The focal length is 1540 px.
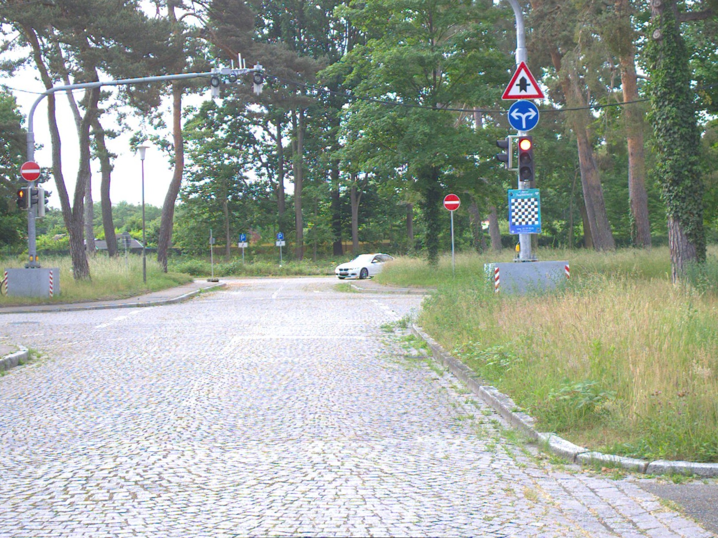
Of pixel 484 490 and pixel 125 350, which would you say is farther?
pixel 125 350

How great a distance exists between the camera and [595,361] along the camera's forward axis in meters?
13.1

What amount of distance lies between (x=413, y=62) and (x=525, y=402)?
4273 centimetres

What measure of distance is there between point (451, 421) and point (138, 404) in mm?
3175

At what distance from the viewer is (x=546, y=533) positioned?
27.1 feet

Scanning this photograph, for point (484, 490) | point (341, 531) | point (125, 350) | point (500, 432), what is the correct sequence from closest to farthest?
point (341, 531)
point (484, 490)
point (500, 432)
point (125, 350)

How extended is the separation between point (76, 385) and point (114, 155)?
160ft

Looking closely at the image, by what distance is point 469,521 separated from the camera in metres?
8.43

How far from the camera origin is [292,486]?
31.8 ft

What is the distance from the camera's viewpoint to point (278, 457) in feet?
35.9

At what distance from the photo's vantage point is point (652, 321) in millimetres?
14628

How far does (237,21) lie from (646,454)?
67227 mm

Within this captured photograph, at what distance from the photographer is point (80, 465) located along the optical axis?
10.9 meters

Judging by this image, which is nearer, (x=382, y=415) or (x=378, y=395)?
(x=382, y=415)

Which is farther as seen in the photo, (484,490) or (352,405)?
(352,405)

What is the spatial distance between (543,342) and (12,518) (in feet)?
29.9

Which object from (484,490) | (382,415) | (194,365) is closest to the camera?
(484,490)

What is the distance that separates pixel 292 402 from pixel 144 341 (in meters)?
11.4

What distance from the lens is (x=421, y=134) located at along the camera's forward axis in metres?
56.6

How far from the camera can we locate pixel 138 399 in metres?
15.6

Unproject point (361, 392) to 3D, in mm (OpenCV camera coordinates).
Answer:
(29, 1297, 16263)

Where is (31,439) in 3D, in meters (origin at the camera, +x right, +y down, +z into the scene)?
(-2.71, 1.41, 12.74)

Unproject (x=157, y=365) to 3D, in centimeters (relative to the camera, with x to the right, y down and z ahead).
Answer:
(-263, 125, 2008)
